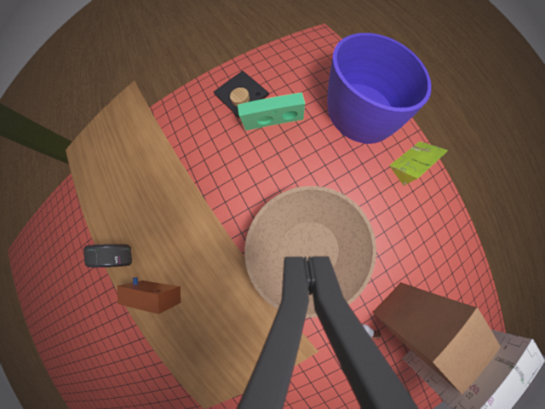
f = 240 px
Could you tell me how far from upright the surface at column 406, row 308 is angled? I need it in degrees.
0
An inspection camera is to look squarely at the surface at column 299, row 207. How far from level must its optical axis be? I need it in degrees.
43
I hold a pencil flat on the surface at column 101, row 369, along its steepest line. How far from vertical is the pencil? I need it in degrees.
90
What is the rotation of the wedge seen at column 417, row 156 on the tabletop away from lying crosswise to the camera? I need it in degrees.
34
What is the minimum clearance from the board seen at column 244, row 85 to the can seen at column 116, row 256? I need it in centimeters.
27.9
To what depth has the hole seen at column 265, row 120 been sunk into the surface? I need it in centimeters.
0.5
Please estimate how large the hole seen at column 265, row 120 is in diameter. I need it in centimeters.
2.5
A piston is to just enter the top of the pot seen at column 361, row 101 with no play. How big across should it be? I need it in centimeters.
13.0
